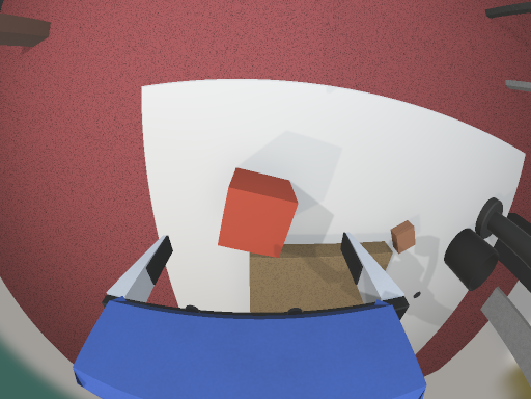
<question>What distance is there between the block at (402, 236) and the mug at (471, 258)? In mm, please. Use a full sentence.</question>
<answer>The distance separating the block at (402, 236) and the mug at (471, 258) is roughly 171mm.</answer>
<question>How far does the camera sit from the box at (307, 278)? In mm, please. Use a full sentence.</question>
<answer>The depth of the box at (307, 278) is 276mm.</answer>
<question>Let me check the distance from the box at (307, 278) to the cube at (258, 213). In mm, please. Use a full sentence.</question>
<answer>The segment joining the box at (307, 278) and the cube at (258, 213) has a length of 138mm.</answer>
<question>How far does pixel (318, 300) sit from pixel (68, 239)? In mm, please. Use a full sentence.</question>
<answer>The straight-line distance between pixel (68, 239) and pixel (318, 300) is 1644mm.</answer>
